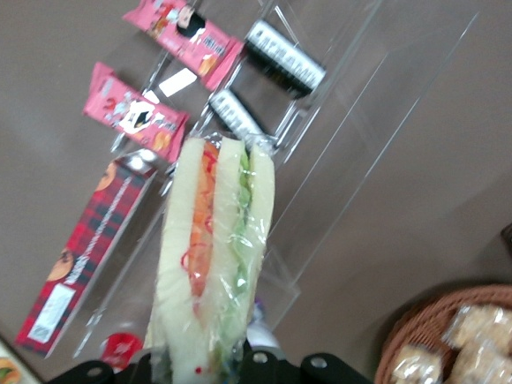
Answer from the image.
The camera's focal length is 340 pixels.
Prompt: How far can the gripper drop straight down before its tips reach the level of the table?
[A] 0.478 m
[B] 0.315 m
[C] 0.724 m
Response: [B]

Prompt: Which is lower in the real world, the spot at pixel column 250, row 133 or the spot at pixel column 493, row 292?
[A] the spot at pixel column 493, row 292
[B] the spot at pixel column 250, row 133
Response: [A]

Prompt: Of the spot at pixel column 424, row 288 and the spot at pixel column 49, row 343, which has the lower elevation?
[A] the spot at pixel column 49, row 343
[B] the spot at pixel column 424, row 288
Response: [B]

